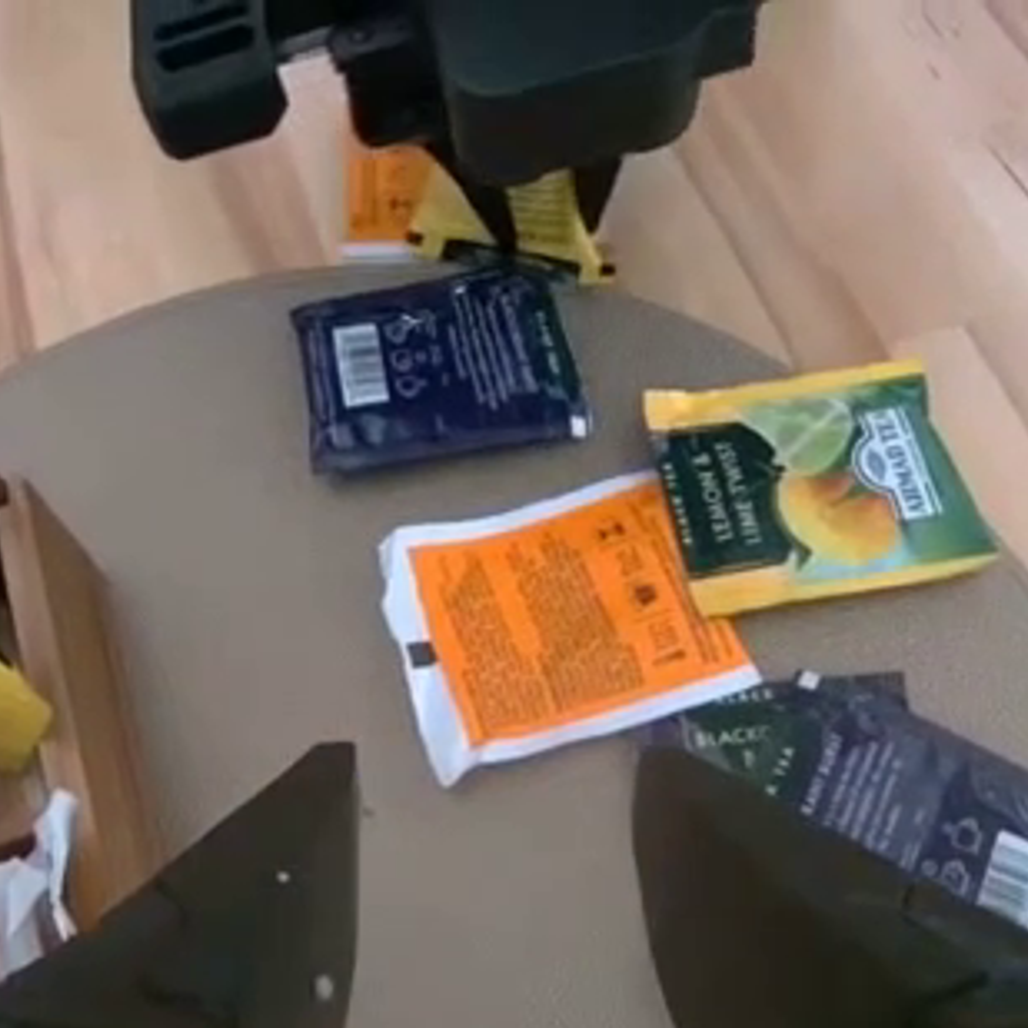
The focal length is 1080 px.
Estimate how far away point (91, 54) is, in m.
0.377
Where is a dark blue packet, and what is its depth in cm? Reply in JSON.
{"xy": [440, 370], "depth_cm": 29.9}
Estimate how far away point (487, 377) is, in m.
0.298
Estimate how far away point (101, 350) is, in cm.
32.3
